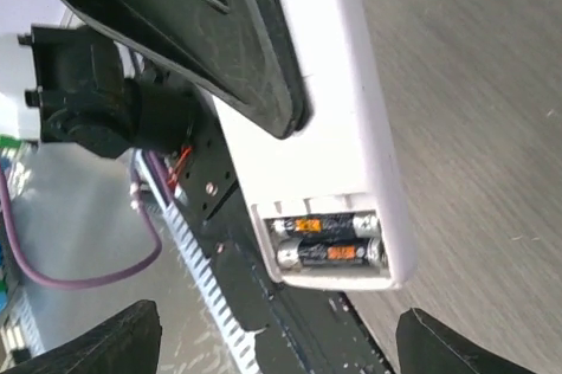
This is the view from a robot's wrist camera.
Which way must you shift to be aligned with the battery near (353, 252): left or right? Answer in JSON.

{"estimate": "right"}

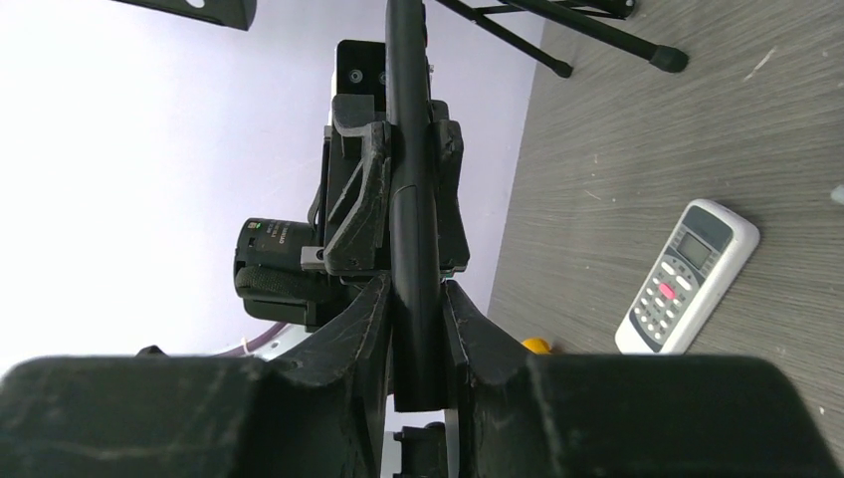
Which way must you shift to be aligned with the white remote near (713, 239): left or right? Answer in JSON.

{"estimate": "right"}

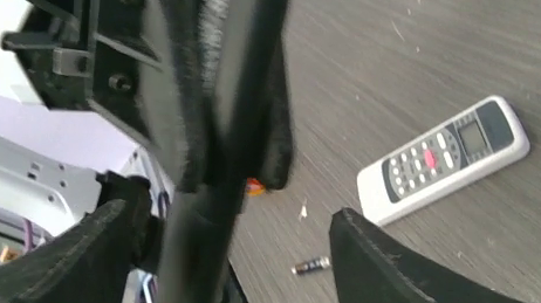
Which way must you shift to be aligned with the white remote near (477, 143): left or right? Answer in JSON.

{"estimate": "right"}

